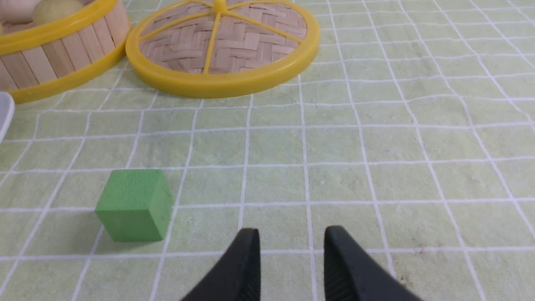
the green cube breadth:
0.051m
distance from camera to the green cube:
0.238m
